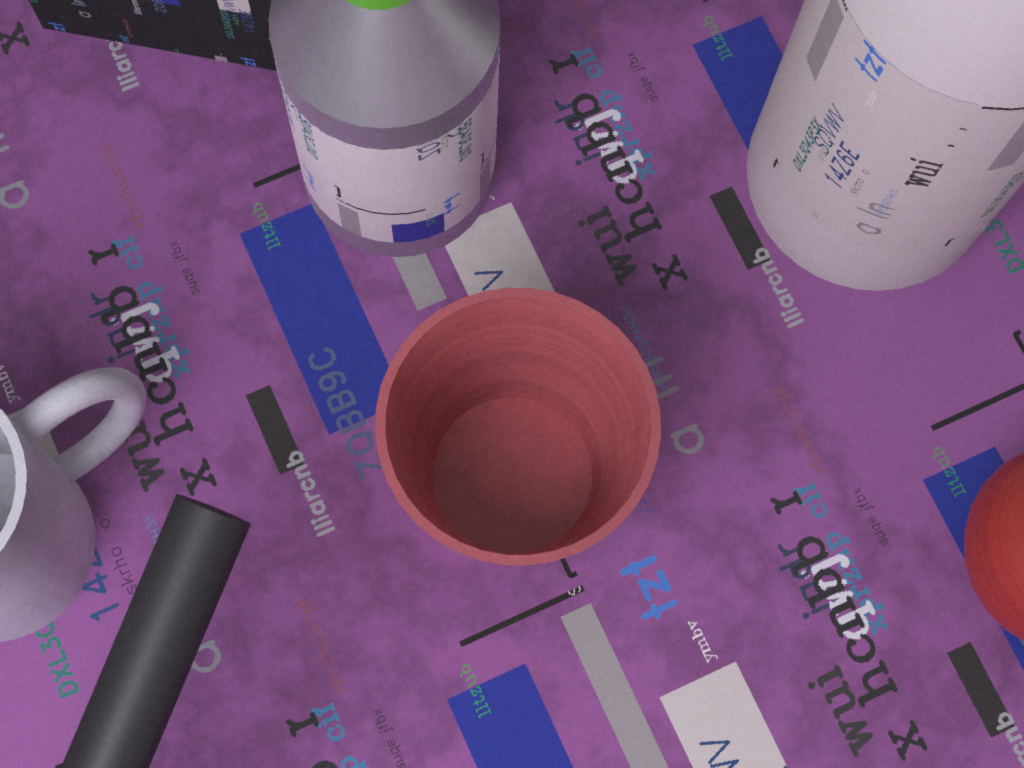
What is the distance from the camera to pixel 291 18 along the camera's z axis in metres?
0.500

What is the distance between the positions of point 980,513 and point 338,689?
0.214 meters

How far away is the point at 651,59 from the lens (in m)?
0.634

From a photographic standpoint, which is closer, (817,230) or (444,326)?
(444,326)

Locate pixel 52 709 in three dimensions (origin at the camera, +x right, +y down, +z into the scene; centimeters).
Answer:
(-15.0, 10.6, 56.9)

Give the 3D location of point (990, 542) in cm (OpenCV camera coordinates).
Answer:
(14.9, 4.9, 54.4)

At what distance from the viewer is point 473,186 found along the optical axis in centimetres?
58.2

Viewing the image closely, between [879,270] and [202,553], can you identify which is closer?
[202,553]

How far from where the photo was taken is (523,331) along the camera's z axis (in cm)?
55.1

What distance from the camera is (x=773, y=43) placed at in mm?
637

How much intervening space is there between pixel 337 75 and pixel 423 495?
5.48 inches

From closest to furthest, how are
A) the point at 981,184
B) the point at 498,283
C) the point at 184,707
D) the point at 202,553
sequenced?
the point at 202,553 → the point at 981,184 → the point at 184,707 → the point at 498,283

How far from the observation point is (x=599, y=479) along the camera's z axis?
57.7 cm

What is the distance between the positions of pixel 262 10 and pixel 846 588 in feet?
0.902

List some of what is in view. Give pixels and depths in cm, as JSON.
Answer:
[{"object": "cup", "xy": [518, 426], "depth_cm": 59.3}]

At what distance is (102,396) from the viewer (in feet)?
1.707

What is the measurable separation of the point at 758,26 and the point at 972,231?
0.121m

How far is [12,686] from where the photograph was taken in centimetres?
57.0
